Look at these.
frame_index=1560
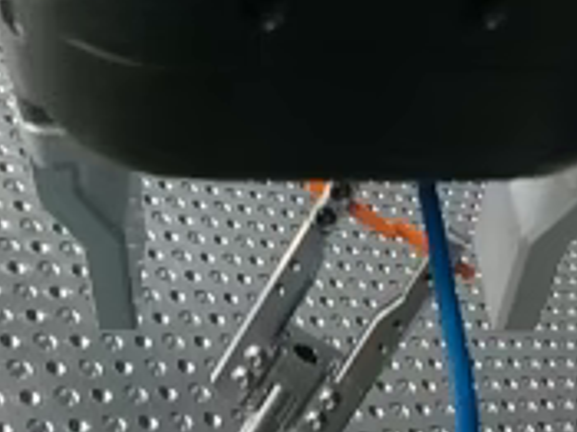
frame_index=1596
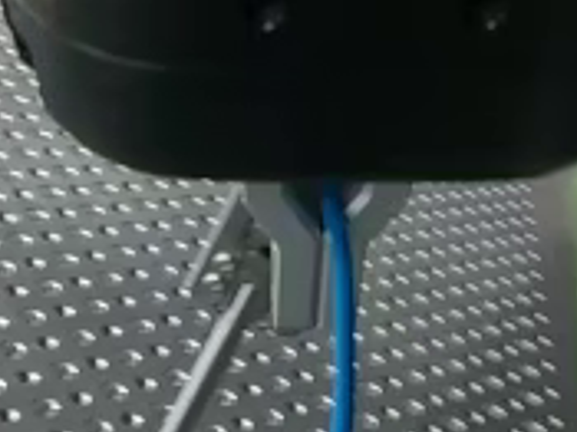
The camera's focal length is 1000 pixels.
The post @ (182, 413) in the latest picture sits 278 millimeters from the camera.
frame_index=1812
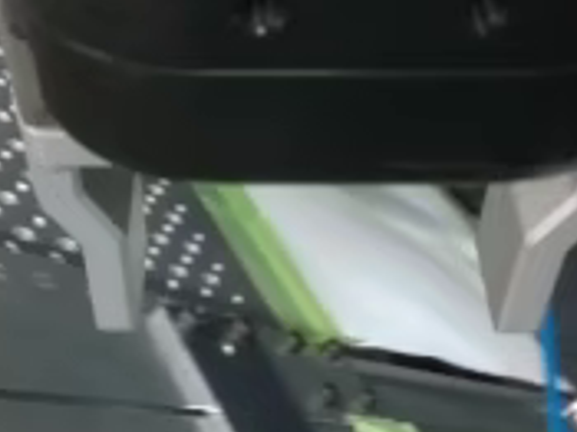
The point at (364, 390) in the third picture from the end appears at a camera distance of 222 millimeters.
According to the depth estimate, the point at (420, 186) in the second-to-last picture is 590 millimeters from the camera.
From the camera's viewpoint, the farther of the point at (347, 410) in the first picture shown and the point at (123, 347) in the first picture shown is the point at (123, 347) in the first picture shown.
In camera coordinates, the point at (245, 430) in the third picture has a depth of 346 millimeters.
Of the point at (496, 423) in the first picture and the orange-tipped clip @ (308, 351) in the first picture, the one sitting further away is the point at (496, 423) in the first picture.
